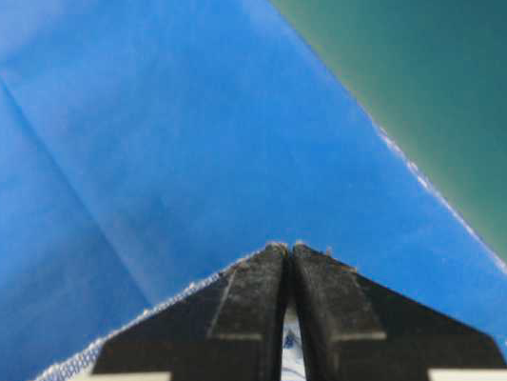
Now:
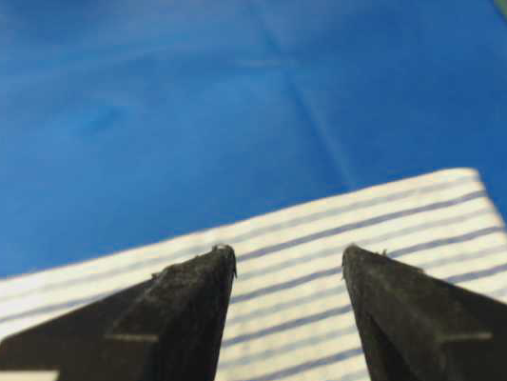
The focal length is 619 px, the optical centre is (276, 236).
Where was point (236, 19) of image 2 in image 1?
out of view
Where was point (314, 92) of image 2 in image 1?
[22, 104]
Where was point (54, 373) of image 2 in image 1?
on the gripper
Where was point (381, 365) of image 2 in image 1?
on the gripper
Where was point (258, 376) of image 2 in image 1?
out of view
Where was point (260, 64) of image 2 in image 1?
out of view
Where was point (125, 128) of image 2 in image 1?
out of view
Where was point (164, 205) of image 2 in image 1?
out of view
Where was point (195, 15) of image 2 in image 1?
out of view
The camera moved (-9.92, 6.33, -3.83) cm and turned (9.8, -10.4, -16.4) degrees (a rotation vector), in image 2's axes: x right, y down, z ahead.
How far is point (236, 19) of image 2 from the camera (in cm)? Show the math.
Match in image 1: out of view, so can't triangulate
Depth ~ 53.6 cm
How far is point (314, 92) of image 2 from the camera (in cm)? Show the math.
Match in image 1: (22, 104)
Lens distortion: small
With the camera's turn undone = (22, 104) rotated by (-9.8, 10.4, 16.4) degrees = (178, 169)
Parallax in x = 178 - 314 = -136 px
Pixels from centre = 178 - 276 = -98 px
Depth = (focal length * move right - pixels from centre * move ahead) / parallax = (619 * (-9.92) - (-98) * (-3.83)) / (-136) = (-6140.48 - 375.34) / (-136) = -6515.82 / (-136) = 47.9 cm
